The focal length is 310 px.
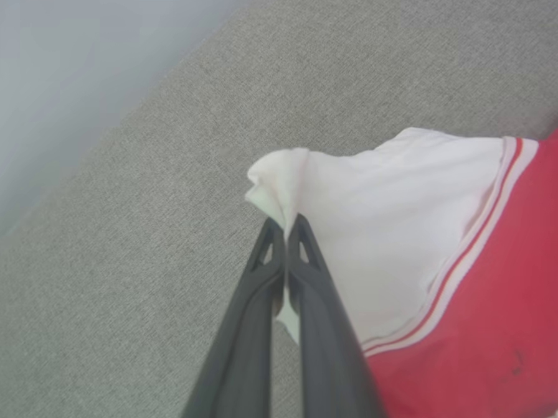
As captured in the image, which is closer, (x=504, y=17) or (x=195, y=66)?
(x=504, y=17)

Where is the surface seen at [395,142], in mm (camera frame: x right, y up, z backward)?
(72, 42, -184)

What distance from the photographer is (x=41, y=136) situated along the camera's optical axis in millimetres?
370

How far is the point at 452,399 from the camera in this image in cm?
15.6

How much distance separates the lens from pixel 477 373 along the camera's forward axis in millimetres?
155

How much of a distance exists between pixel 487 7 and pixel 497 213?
6.03 inches

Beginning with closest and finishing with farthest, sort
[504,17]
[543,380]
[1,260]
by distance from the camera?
[543,380] < [504,17] < [1,260]

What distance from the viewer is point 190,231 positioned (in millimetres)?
212

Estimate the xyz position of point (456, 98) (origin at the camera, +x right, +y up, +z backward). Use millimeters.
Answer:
(117, 73, -189)

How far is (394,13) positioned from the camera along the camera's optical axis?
0.215 metres

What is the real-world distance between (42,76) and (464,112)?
400 millimetres

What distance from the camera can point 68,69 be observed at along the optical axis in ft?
1.092

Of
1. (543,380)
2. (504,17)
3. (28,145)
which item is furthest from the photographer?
(28,145)

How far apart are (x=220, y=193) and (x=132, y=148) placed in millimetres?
90

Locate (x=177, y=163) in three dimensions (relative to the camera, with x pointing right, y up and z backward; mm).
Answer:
(-74, 34, -229)

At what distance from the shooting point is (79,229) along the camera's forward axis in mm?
237

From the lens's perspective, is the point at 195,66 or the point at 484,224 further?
the point at 195,66

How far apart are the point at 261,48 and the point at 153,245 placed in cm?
17.1

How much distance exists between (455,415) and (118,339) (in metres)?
0.207

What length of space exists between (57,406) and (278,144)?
23.1 centimetres

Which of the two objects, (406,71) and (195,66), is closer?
(406,71)

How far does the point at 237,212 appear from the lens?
0.676 ft

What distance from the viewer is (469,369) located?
156mm
